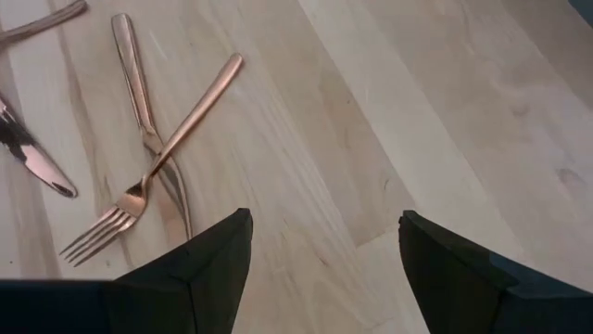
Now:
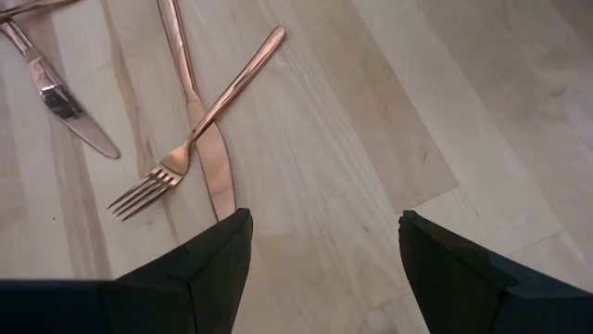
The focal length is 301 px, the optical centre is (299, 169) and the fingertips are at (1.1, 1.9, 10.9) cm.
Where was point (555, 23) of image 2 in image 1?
[515, 36]
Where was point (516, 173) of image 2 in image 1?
[479, 198]
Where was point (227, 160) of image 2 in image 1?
[184, 195]
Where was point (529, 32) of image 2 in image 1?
[490, 46]
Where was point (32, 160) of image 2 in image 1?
out of view
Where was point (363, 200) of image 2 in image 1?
[322, 232]
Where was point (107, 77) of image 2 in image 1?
[64, 113]
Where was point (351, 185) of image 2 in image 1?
[310, 216]
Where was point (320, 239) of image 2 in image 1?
[278, 275]
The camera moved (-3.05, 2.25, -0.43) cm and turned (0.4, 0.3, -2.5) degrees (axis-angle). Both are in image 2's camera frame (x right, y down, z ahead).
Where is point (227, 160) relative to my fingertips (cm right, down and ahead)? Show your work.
In image 1: (184, 195)
Lens distortion: small
Without the rotation = (184, 195) rotated by (-0.4, -0.3, 2.5) degrees = (181, 192)
Disparity in x = 181 - 227 = -46 px
Pixels from centre = 181 - 299 = -118 px
Depth = (focal length * move right - pixels from centre * move ahead) / disparity = (301 * (-3.05) - (-118) * (-0.43)) / (-46) = (-918.05 - 50.74) / (-46) = -968.79 / (-46) = 21.1 cm
Right of the camera = (x - centre x) * depth / focal length = (227 - 299) * 21.1 / 301 = -5.0 cm
Down from the camera = (y - centre y) * depth / focal length = (160 - 169) * 21.1 / 301 = -0.6 cm
Offset = (right, down, depth) - fingertips = (-5.0, -0.6, 21.1) - (1.1, 1.9, 10.9) = (-6.1, -2.5, 10.2) cm
Would the fingertips close on that exact spot? no
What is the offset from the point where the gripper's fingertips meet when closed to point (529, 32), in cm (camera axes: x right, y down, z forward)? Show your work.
In image 1: (490, 46)
Lens distortion: small
Without the rotation = (490, 46) rotated by (-0.4, -0.3, 2.5) degrees = (492, 57)
Disparity in x = 492 - 529 = -37 px
Pixels from centre = 492 - 299 = 193 px
Depth = (focal length * move right - pixels from centre * move ahead) / disparity = (301 * (-3.05) - 193 * (-0.43)) / (-37) = (-918.05 - (-82.99)) / (-37) = -835.06 / (-37) = 22.6 cm
Right of the camera: about 17.6 cm
Down from the camera: about -10.4 cm
Offset = (right, down, depth) - fingertips = (17.6, -10.4, 22.6) - (1.1, 1.9, 10.9) = (16.5, -12.3, 11.7) cm
Would the fingertips close on that exact spot? no
